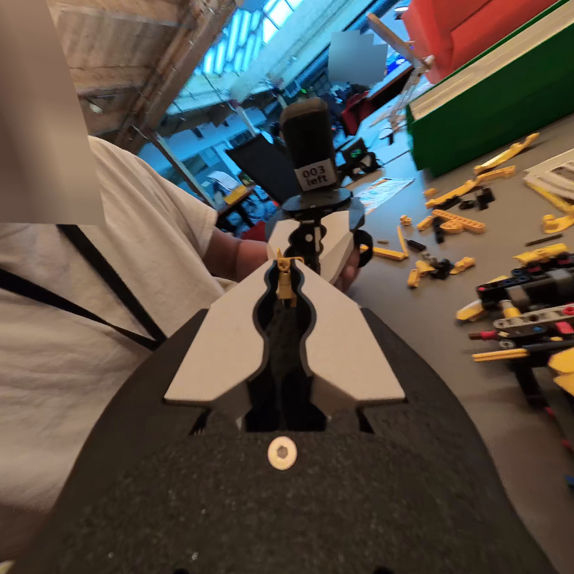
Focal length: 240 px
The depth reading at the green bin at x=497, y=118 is fourteen inches.
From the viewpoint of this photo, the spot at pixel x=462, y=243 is eleven inches away.
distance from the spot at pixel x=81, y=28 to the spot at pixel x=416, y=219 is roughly two hundred one inches
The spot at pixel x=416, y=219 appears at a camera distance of fourteen inches.
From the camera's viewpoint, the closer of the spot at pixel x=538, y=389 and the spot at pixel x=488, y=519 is the spot at pixel x=488, y=519.
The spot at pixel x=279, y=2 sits one hundred eighty-eight inches from the camera.
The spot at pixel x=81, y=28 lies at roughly one hundred twenty-two inches from the camera.
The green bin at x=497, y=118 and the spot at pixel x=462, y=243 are nine inches apart.
